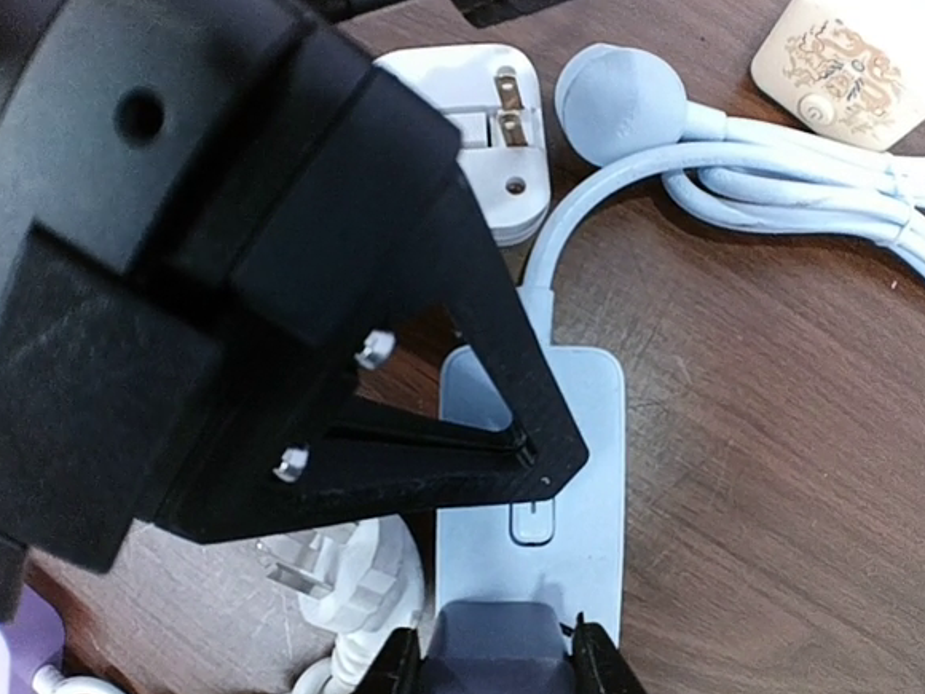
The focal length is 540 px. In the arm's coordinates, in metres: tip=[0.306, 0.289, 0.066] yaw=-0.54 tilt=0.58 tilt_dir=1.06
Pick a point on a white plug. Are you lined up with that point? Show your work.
White plug: at (485, 86)
Spot straight below the gripper: (493, 653)
Error right in the image ≈ 0.001 m
Error up in the image ≈ 0.145 m
Image right, in the arm's axes = (cos(yaw), sin(yaw)) = (cos(-0.54), sin(-0.54)) = (0.858, -0.514)
Image up, in the arm's axes = (-sin(yaw), cos(yaw)) = (0.514, 0.858)
Move = error right × image right + error up × image up = 0.001 × (0.858, -0.514) + 0.145 × (0.514, 0.858) = (0.075, 0.124) m
New position = tip + move = (0.306, 0.289) + (0.075, 0.124) = (0.381, 0.413) m
Length of the move = √(0.075² + 0.124²) = 0.145 m
Lined up (within 0.02 m)? 0.145 ≥ 0.02, so no
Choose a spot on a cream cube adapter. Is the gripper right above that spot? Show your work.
Cream cube adapter: at (857, 56)
Spot straight below the gripper: (493, 653)
Error right in the image ≈ 0.114 m
Error up in the image ≈ 0.148 m
Image right, in the arm's axes = (cos(yaw), sin(yaw)) = (cos(-0.54), sin(-0.54)) = (0.858, -0.514)
Image up, in the arm's axes = (-sin(yaw), cos(yaw)) = (0.514, 0.858)
Move = error right × image right + error up × image up = 0.114 × (0.858, -0.514) + 0.148 × (0.514, 0.858) = (0.174, 0.068) m
New position = tip + move = (0.306, 0.289) + (0.174, 0.068) = (0.480, 0.357) m
Length of the move = √(0.174² + 0.068²) = 0.187 m
Lined up (within 0.02 m)? 0.187 ≥ 0.02, so no
